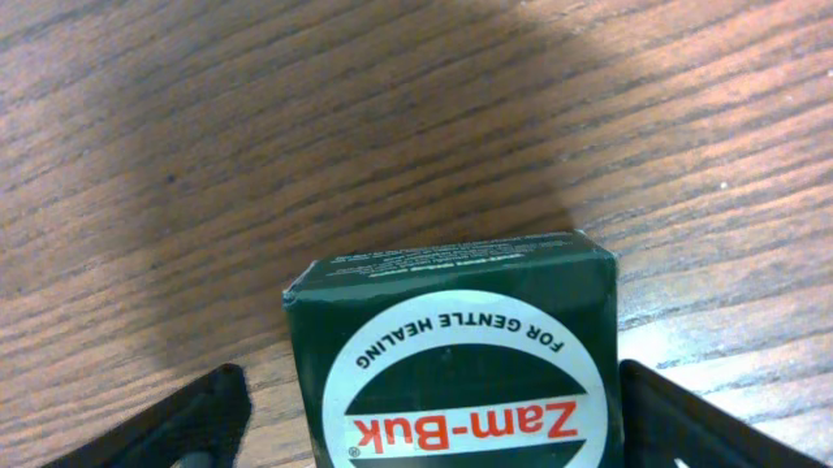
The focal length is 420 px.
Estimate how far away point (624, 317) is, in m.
0.103
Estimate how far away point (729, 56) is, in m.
0.092
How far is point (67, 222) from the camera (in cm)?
10.9
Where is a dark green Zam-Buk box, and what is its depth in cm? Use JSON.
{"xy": [456, 336], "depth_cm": 7.5}
